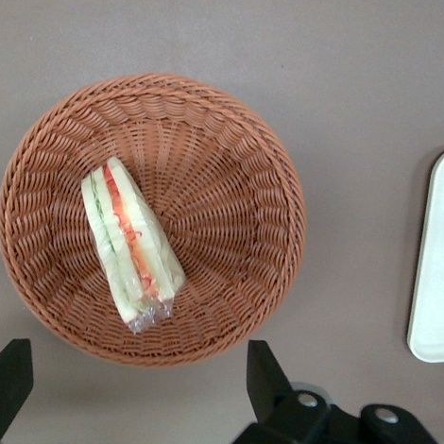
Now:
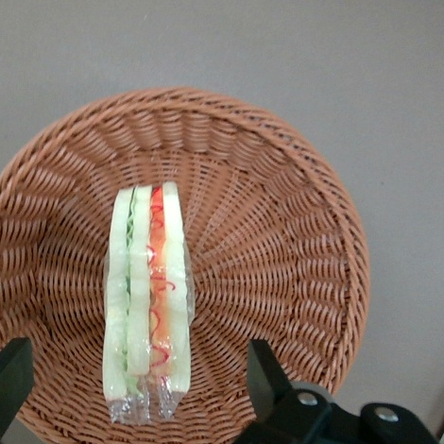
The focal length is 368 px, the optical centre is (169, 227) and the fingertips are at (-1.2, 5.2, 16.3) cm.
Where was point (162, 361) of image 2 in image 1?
[148, 285]
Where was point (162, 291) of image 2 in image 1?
[134, 240]
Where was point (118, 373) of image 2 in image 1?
[126, 305]
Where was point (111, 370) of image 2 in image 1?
[121, 305]
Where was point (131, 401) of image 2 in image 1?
[140, 317]
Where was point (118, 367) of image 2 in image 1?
[124, 301]
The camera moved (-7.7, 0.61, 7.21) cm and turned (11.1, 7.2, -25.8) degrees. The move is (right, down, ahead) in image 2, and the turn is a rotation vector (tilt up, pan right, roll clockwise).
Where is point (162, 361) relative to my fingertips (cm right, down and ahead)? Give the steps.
Match in image 1: (148, 285)
Lens distortion: small
With the camera's turn undone = (148, 285) rotated by (-11.1, -7.2, 25.8) degrees = (59, 334)
Parallax in x = 59 − 162 = -103 px
Pixels from centre = 59 − 169 = -110 px
Depth = (focal length × move right − pixels from centre × move ahead) ÷ parallax = (368 × (-7.7) − (-110) × 7.21) ÷ (-103) = (-2833.6 − (-793.1)) ÷ (-103) = -2040.5 ÷ (-103) = 19.8 cm
Right of the camera = (x − centre x) × depth ÷ focal length = (162 − 169) × 19.8 ÷ 368 = -0.4 cm
Down from the camera = (y − centre y) × depth ÷ focal length = (361 − 227) × 19.8 ÷ 368 = 7.2 cm
From the fingertips = (right, down, depth) − fingertips = (-0.4, 7.2, 19.8) − (-1.2, 5.2, 16.3) = (0.8, 2.0, 3.5) cm
Between the fingers? no
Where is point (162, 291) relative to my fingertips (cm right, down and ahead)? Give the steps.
Match in image 1: (134, 240)
Lens distortion: small
With the camera's turn undone = (134, 240) rotated by (-11.1, -7.2, 25.8) degrees = (68, 283)
Parallax in x = 68 − 162 = -94 px
Pixels from centre = 68 − 169 = -101 px
Depth = (focal length × move right − pixels from centre × move ahead) ÷ parallax = (368 × (-7.7) − (-101) × 7.21) ÷ (-94) = (-2833.6 − (-728.21)) ÷ (-94) = -2105.39 ÷ (-94) = 22.4 cm
Right of the camera = (x − centre x) × depth ÷ focal length = (162 − 169) × 22.4 ÷ 368 = -0.4 cm
Down from the camera = (y − centre y) × depth ÷ focal length = (291 − 227) × 22.4 ÷ 368 = 3.9 cm
From the fingertips = (right, down, depth) − fingertips = (-0.4, 3.9, 22.4) − (-1.2, 5.2, 16.3) = (0.8, -1.3, 6.1) cm
Between the fingers? no
